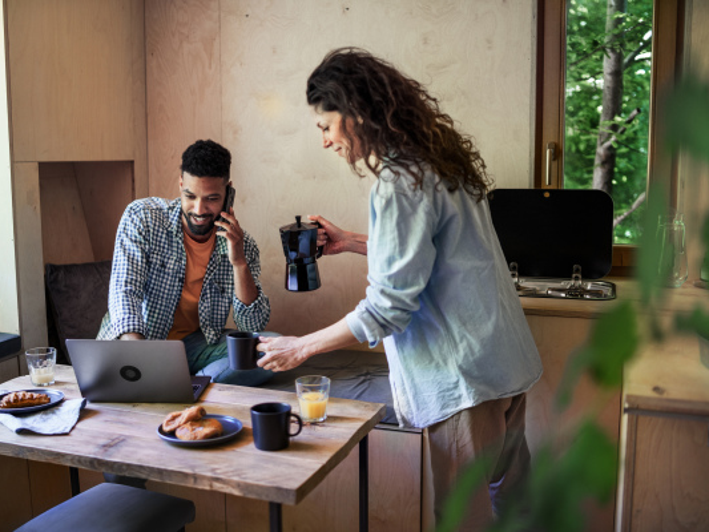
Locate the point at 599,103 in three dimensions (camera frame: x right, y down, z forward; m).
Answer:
(0.87, -0.58, 2.83)

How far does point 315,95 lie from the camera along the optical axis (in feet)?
5.93

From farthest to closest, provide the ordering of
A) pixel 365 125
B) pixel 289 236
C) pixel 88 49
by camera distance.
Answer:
pixel 88 49 > pixel 289 236 > pixel 365 125

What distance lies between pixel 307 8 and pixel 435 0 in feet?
1.65

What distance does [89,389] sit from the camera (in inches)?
74.1

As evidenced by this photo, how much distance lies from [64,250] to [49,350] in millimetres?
1268

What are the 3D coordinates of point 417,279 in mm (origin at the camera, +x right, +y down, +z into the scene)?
(134, 30, 1710)

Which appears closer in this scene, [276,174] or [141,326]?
[141,326]

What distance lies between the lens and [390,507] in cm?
237

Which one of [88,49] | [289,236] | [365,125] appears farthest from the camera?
[88,49]

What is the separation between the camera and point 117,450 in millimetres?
1613

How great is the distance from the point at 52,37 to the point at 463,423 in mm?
2086

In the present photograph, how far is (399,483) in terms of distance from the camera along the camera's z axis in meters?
2.35

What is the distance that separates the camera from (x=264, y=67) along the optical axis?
3.17 meters

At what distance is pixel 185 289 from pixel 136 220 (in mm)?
300

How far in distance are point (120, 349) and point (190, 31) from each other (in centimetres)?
186

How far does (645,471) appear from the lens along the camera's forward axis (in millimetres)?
1265

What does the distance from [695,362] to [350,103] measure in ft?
4.85

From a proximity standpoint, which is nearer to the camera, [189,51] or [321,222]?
[321,222]

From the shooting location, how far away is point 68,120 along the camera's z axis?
2.95m

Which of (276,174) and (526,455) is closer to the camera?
(526,455)

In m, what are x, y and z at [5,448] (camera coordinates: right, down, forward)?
(-0.73, 0.39, 1.66)

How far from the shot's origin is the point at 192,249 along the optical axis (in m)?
2.68
